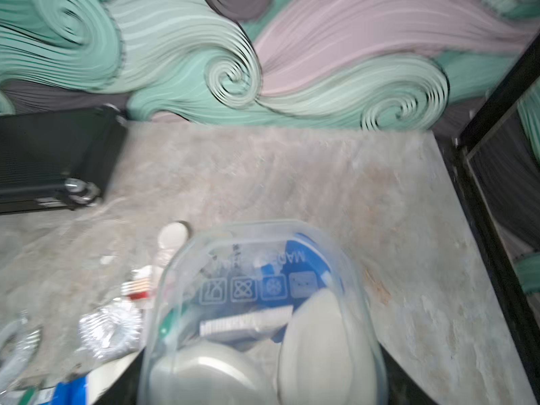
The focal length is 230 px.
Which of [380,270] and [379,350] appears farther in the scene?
[380,270]

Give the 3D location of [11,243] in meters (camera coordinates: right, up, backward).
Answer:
(-0.435, -0.064, -0.364)

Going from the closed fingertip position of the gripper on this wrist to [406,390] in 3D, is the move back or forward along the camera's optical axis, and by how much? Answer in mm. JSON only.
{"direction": "back", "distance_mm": 37}

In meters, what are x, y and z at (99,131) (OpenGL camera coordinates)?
(-0.332, 0.128, -0.426)

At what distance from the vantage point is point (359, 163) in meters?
0.448

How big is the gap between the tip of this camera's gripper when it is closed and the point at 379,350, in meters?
0.046

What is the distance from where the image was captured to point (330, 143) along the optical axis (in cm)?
47.7

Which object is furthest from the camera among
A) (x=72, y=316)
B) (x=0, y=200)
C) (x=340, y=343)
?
(x=0, y=200)

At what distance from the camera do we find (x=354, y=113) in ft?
1.547

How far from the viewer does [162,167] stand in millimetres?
448

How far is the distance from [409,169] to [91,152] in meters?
0.590

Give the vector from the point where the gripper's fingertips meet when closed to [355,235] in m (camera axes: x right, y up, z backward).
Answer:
(0.139, 0.001, -0.274)

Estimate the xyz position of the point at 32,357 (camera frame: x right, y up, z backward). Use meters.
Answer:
(-0.307, -0.186, -0.281)

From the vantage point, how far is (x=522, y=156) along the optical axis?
0.358 m

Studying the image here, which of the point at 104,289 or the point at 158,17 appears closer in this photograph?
the point at 104,289

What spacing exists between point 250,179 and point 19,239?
40.5 centimetres

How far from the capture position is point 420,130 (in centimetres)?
48.7

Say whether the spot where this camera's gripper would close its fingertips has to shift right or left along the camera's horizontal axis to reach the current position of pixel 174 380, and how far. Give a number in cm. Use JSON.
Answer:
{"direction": "left", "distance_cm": 2.1}

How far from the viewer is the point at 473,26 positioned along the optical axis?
344 mm

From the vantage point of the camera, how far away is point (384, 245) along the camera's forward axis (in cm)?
36.1

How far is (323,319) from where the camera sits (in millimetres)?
68

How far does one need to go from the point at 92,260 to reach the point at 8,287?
4.74 inches

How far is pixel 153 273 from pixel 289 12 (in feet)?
1.417

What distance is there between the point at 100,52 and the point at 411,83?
23.57 inches

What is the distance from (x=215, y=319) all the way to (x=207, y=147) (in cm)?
45.1

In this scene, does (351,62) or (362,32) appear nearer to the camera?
(362,32)

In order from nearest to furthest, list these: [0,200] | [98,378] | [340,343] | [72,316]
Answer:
[340,343] < [98,378] < [72,316] < [0,200]
